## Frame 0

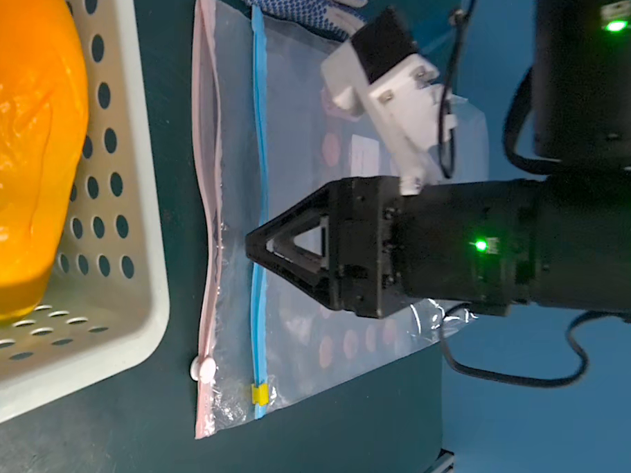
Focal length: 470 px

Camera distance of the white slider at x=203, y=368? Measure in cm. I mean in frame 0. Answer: 28.1 cm
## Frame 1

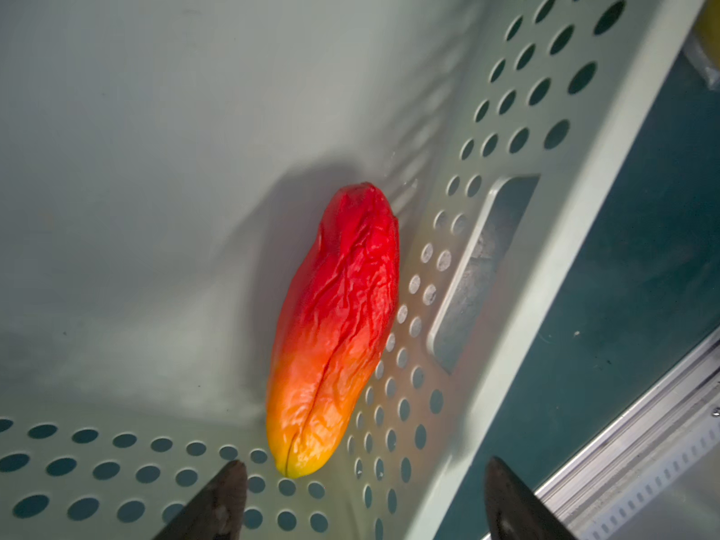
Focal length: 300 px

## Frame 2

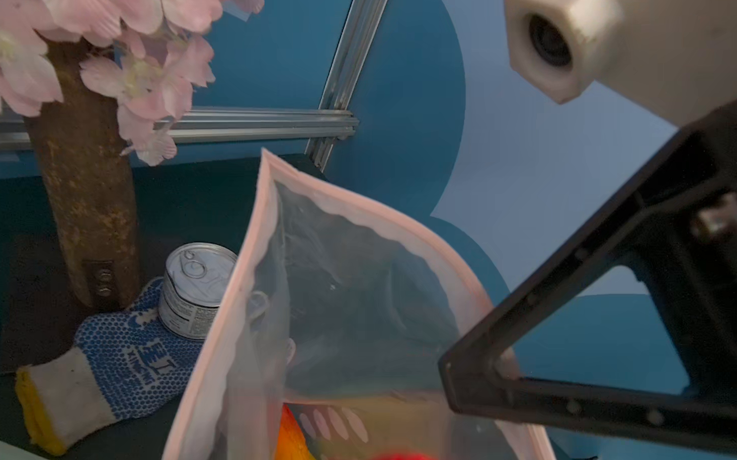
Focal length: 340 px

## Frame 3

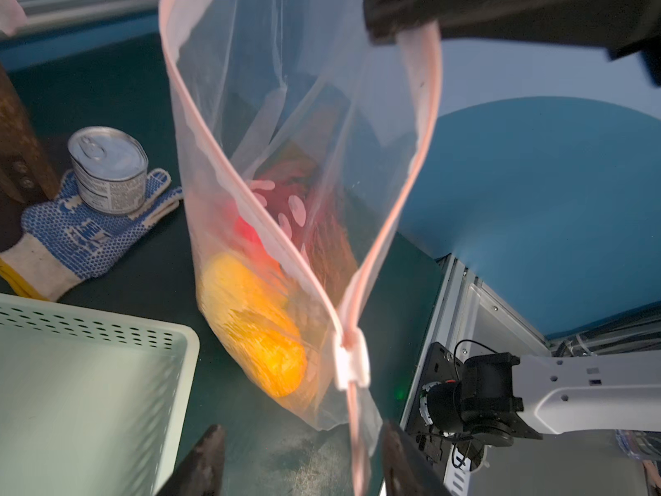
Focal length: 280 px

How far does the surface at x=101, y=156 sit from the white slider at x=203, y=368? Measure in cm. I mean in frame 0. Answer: 16.0 cm
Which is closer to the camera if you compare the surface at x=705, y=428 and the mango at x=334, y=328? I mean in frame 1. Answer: The mango at x=334, y=328
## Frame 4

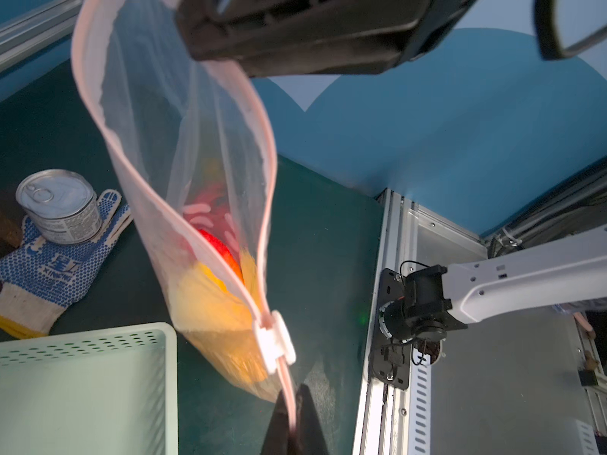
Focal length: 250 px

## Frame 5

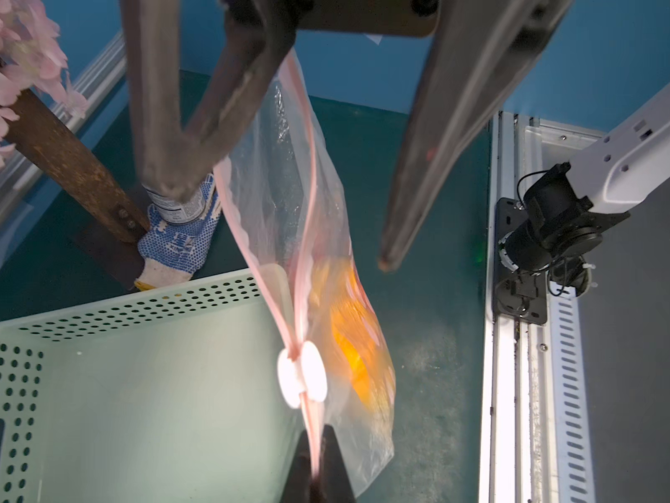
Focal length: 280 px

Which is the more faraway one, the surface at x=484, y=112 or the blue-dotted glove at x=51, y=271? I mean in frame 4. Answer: The surface at x=484, y=112
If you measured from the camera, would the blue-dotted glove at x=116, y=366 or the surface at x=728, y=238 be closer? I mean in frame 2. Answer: The surface at x=728, y=238
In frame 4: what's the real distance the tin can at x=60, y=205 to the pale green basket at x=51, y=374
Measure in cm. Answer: 18.7 cm
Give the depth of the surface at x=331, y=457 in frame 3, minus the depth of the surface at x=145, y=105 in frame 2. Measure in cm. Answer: 13.2 cm
